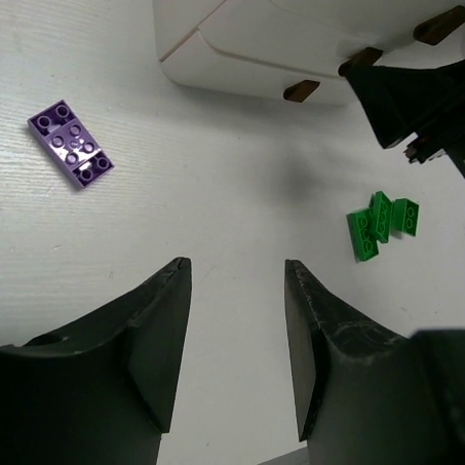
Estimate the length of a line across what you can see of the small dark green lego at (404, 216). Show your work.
True size ≈ 4.5 cm
Endpoints: (403, 232), (407, 199)
Apparent size = √((407 - 403)² + (232 - 199)²) = 33 px
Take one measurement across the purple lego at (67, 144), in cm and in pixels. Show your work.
True size ≈ 3.4 cm
Endpoints: (52, 157), (87, 130)
Apparent size = √((87 - 52)² + (157 - 130)²) = 44 px
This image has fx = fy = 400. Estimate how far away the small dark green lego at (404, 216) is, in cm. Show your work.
Depth = focal length × true size / apparent size = 400 × 4.5 / 33 = 54.5 cm
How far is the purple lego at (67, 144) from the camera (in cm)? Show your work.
Depth = focal length × true size / apparent size = 400 × 3.4 / 44 = 30.9 cm
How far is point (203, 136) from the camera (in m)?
0.400
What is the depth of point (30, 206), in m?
0.309
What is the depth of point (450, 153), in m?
0.304
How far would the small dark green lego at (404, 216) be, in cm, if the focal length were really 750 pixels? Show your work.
Depth = focal length × true size / apparent size = 750 × 4.5 / 33 = 102.3 cm
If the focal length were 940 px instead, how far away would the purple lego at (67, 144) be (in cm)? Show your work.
Depth = focal length × true size / apparent size = 940 × 3.4 / 44 = 72.6 cm
